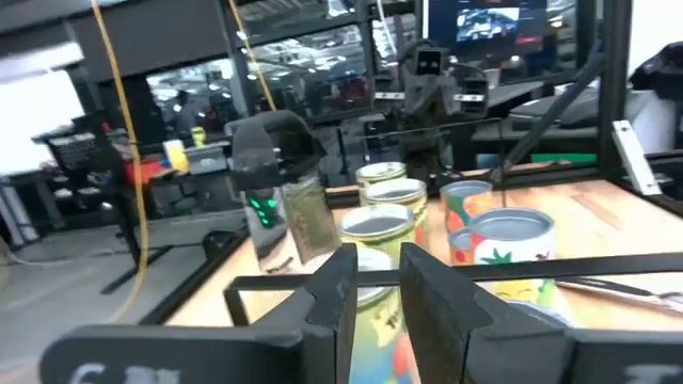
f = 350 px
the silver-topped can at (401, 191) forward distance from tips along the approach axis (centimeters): 25
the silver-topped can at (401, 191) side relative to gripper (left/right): right
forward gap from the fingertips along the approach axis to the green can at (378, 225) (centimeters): 17
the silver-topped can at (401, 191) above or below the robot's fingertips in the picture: above
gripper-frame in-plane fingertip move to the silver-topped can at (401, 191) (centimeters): right 5, down 7
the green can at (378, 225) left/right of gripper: right
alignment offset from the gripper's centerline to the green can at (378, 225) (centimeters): right 2, down 7
